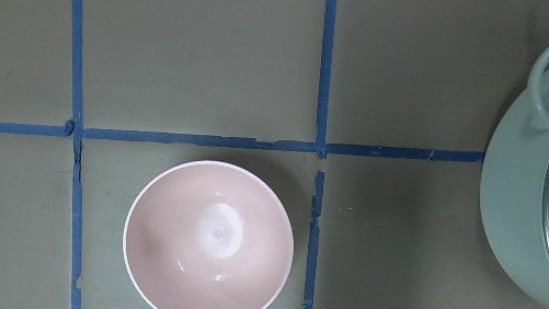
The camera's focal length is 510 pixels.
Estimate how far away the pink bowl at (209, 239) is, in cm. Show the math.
True span ≈ 15.4 cm
Opposite edges: (123, 245), (293, 245)
Apparent span = 293 - 123 = 170 px
Distance from the camera = focal length * true span / apparent span = 510 * 15.4 / 170 = 46.2 cm
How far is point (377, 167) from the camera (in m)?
0.488
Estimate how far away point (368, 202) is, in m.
0.494
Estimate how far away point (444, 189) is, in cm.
48.7
